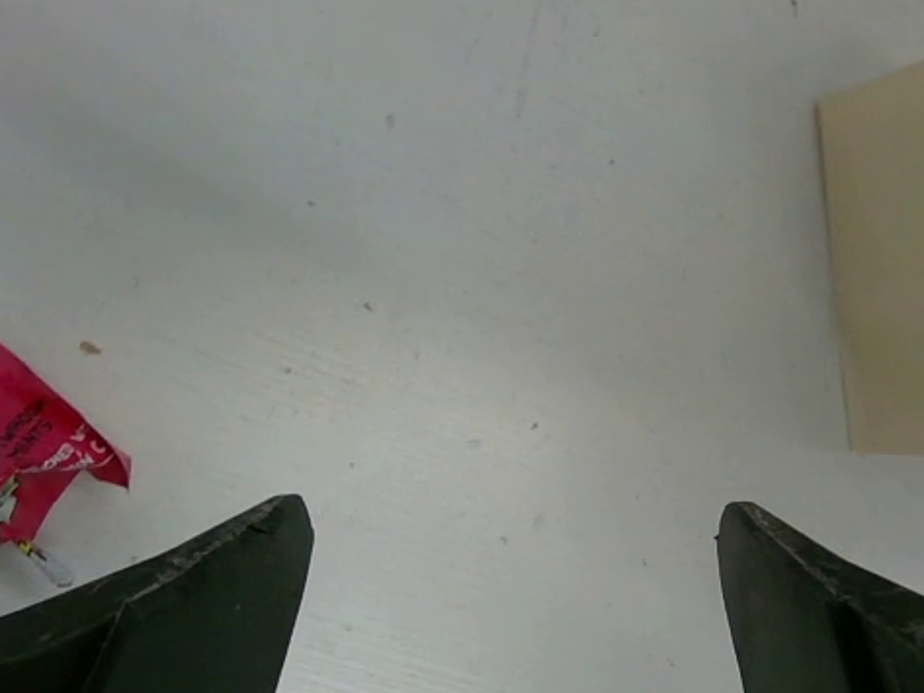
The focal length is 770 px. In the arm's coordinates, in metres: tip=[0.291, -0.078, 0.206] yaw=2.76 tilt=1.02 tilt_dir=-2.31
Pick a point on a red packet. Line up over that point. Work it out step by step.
Red packet: at (8, 444)
Spot straight below the gripper: (298, 485)
Gap right in the picture ≈ -0.097 m
Gap up in the picture ≈ 0.015 m
Picture right, in the arm's axes = (cos(yaw), sin(yaw)) = (cos(2.76), sin(2.76)) = (-0.928, 0.372)
Picture up, in the arm's axes = (-sin(yaw), cos(yaw)) = (-0.372, -0.928)
Move = gap right × picture right + gap up × picture up = -0.097 × (-0.928, 0.372) + 0.015 × (-0.372, -0.928) = (0.084, -0.050) m
New position = tip + move = (0.291, -0.078) + (0.084, -0.050) = (0.375, -0.128) m
Length of the move = √(0.084² + (-0.050)²) = 0.098 m
Lined up already (within 0.02 m)? 0.098 ≥ 0.02, so no
